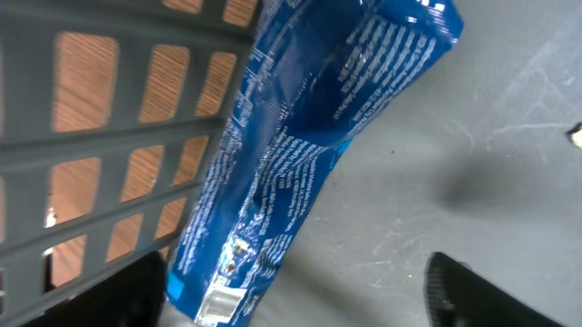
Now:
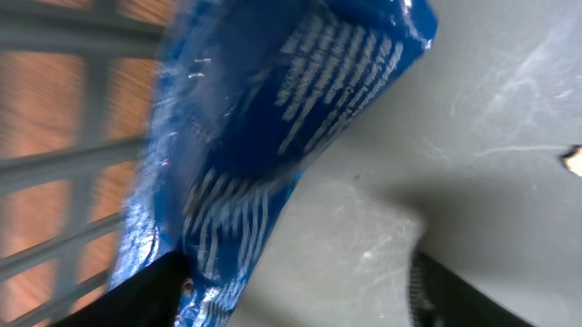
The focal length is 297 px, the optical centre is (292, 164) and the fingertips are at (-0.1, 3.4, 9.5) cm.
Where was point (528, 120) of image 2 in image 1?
[539, 102]
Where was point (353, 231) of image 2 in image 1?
[387, 200]
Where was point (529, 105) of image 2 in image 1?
[540, 90]
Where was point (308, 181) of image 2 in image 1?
[351, 156]
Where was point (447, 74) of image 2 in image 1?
[472, 66]
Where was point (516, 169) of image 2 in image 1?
[529, 143]
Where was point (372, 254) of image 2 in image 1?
[403, 220]
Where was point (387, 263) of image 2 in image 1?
[417, 228]
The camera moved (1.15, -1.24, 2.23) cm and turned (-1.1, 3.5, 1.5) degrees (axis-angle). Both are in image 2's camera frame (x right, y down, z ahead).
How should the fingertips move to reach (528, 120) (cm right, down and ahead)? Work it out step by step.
In image 1: (539, 102)
Lens distortion: small
Without the rotation = (539, 102) rotated by (1.1, -3.5, -1.5) degrees = (509, 93)
Disparity in y = 93 - 120 = -27 px
Pixels from centre = 93 - 164 = -71 px
Depth = (focal length × move down - pixels from centre × move ahead) / disparity = (297 × (-1.24) - (-71) × 2.23) / (-27) = (-368.28 - (-158.33)) / (-27) = -209.95 / (-27) = 7.8 cm
Right of the camera = (x - centre x) × depth / focal length = (528 - 292) × 7.8 / 297 = 6.2 cm
Down from the camera = (y - centre y) × depth / focal length = (120 - 164) × 7.8 / 297 = -1.2 cm
Offset = (right, down, depth) - fingertips = (6.2, -1.2, 7.8) - (-0.1, 3.4, 9.5) = (6.3, -4.6, -1.7) cm
Between the fingers? no
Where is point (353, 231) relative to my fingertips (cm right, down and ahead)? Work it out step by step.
In image 1: (387, 200)
Lens distortion: small
Without the rotation = (387, 200) rotated by (1.1, -3.5, -1.5) degrees = (368, 191)
Disparity in y = 191 - 231 = -40 px
Pixels from centre = 191 - 164 = 27 px
Depth = (focal length × move down - pixels from centre × move ahead) / disparity = (297 × (-1.24) - 27 × 2.23) / (-40) = (-368.28 - 60.21) / (-40) = -428.49 / (-40) = 10.7 cm
Right of the camera = (x - centre x) × depth / focal length = (353 - 292) × 10.7 / 297 = 2.2 cm
Down from the camera = (y - centre y) × depth / focal length = (231 - 164) × 10.7 / 297 = 2.4 cm
Offset = (right, down, depth) - fingertips = (2.2, 2.4, 10.7) - (-0.1, 3.4, 9.5) = (2.3, -1.0, 1.2) cm
Between the fingers? maybe
